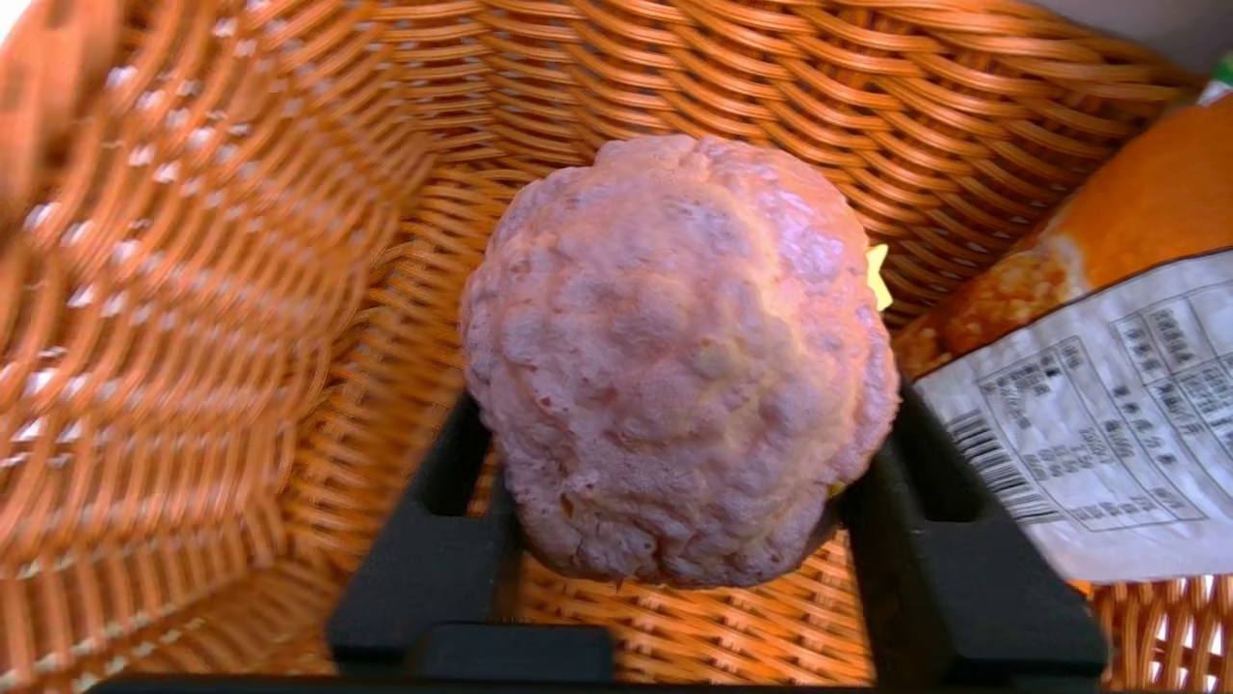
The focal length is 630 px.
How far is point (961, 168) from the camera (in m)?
0.141
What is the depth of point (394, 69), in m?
0.150
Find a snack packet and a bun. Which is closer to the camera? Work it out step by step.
Snack packet: pixel (1099, 413), depth: about 10.4 cm
Bun: pixel (675, 358), depth: about 7.8 cm
Depths: 7.8 < 10.4
Answer: bun
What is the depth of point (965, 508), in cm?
8.9
